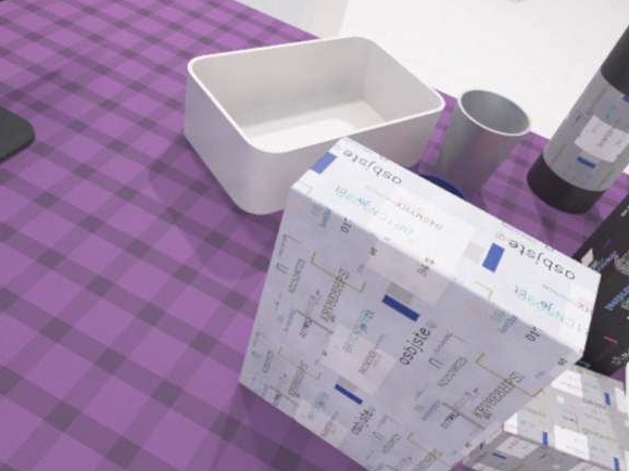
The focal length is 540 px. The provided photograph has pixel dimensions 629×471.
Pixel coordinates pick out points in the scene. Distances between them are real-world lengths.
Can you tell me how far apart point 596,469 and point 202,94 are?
1.490ft

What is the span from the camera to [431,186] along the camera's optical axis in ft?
0.967

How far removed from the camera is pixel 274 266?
0.312 meters

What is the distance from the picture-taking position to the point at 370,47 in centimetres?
68.2

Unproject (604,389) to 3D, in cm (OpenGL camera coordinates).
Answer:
(21.8, -11.6, -40.9)

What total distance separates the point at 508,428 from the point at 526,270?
0.506 ft

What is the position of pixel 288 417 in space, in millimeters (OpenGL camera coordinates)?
(-20, -138, -408)

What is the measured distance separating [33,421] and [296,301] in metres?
0.205

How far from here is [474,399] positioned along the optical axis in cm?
29.1

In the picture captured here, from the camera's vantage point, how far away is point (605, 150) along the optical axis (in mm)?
596

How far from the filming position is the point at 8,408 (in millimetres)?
365

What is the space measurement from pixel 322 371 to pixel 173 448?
4.78 inches

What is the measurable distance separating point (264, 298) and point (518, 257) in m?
0.150

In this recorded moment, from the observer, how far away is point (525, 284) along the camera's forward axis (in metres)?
0.260

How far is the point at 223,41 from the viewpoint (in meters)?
0.750

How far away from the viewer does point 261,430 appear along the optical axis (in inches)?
15.59

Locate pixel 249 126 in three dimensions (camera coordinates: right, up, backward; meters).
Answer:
(-0.076, 0.127, -0.631)

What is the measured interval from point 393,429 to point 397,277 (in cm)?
13.1

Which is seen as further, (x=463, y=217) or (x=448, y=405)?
(x=448, y=405)
